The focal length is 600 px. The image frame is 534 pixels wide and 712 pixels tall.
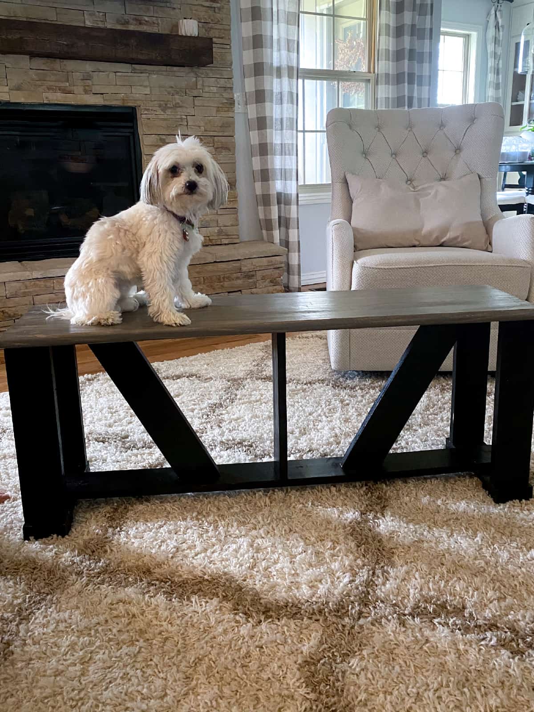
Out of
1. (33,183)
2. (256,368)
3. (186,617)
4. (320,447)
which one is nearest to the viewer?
(186,617)

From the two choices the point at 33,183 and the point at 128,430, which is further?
the point at 33,183

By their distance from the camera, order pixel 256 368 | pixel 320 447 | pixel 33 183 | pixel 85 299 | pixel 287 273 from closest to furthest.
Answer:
pixel 85 299
pixel 320 447
pixel 256 368
pixel 33 183
pixel 287 273

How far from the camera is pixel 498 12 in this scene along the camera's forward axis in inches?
244

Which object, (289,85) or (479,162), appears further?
(289,85)

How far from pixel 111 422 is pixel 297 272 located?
242cm

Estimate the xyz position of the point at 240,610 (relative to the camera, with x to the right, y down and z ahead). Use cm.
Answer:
(-5, 48, 115)

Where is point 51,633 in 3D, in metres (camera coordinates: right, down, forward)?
(-0.39, 0.50, 1.09)

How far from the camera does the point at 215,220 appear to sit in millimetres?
3893

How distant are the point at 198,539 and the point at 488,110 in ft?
7.96

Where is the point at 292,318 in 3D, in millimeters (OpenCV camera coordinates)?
(59, -88, 1407)

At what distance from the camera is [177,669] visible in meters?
1.01

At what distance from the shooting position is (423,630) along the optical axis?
1083 millimetres

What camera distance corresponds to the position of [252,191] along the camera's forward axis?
4145 millimetres

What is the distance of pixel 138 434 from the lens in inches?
77.4

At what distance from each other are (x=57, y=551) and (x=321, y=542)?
59 centimetres

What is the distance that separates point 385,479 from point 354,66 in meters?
3.90

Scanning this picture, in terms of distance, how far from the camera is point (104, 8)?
3309 millimetres

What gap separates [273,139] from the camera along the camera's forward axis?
3.99 meters

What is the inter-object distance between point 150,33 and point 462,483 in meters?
3.00

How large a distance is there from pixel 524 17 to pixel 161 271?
6491mm

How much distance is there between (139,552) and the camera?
1334 mm

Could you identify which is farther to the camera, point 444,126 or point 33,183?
point 33,183
